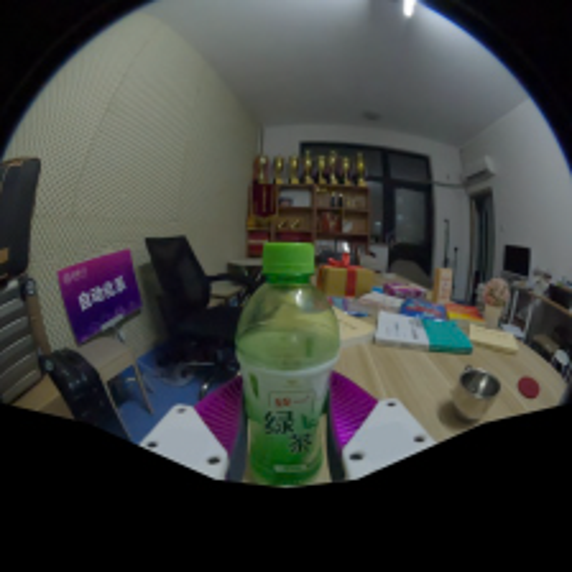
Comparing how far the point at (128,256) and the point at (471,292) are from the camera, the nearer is the point at (128,256).
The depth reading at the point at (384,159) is 304 cm.
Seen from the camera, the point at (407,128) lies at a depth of 260 cm.
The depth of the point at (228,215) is 261 cm.
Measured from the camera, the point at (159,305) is 113 cm away.
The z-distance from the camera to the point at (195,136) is 160 cm.
